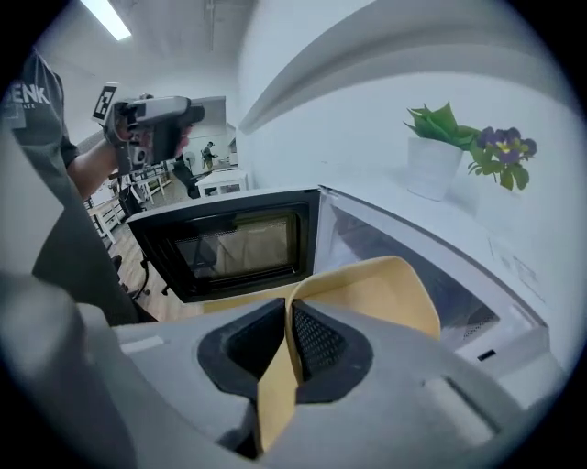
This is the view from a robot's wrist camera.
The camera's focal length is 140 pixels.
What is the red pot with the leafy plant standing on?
The pot is white, not red; it's on top of the microwave.

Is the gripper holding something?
Yes, it is.

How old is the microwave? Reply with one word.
Unknown

Hey, which is nearer the camera, the surface at 260,141 or the surface at 297,234? Reply in plain English.
The surface at 297,234 is closer to the camera.

which one closer to camera, the microwave door at 234,243 or the surface at 262,122? Reply in plain English.
Looks like the microwave door at 234,243.

The microwave door at 234,243 from the surface at 322,114, distance? Reply in plain English.
I get 71.4 centimeters.

I wonder if the surface at 311,103 is further away from the camera than the surface at 213,241. Write 1 for yes and 0 for no.
1

